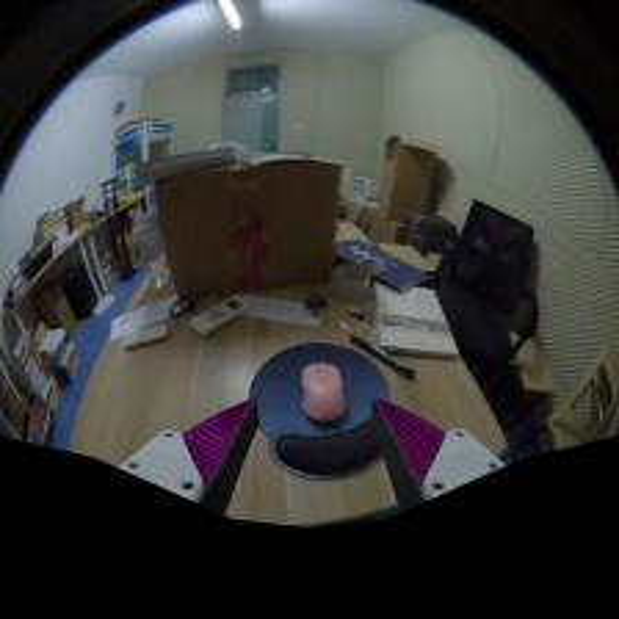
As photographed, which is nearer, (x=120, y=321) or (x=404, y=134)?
(x=120, y=321)

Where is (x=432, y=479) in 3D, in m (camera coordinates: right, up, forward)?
(0.044, -0.062, 0.062)

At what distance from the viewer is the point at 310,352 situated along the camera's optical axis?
0.443 metres

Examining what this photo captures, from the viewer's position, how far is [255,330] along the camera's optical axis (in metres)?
0.490

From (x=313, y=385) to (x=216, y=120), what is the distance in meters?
3.980

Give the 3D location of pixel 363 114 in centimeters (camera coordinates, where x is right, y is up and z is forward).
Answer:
(82.4, 299.5, 273.6)

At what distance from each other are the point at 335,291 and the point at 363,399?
1.003ft

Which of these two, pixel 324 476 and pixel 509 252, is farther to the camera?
pixel 509 252

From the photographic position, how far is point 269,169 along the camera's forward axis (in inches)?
17.14

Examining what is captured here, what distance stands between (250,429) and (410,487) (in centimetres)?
9.9

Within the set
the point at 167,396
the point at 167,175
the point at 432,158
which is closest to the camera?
the point at 167,396

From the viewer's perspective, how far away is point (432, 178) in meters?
1.920

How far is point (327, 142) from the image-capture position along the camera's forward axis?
3.019m

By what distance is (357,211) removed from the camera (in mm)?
2712

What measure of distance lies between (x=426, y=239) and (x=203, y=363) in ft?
5.815

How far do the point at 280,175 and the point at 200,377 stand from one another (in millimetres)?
426

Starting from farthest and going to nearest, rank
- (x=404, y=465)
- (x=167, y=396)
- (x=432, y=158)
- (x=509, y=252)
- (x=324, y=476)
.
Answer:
(x=432, y=158) → (x=509, y=252) → (x=167, y=396) → (x=324, y=476) → (x=404, y=465)

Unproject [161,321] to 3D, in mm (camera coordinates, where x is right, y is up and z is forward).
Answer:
(-351, -31, 496)

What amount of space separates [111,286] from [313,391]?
2737 mm

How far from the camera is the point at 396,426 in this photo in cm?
11.3

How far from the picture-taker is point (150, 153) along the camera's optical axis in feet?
7.377

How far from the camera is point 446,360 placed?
17.01 inches

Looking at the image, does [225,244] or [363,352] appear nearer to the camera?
[363,352]
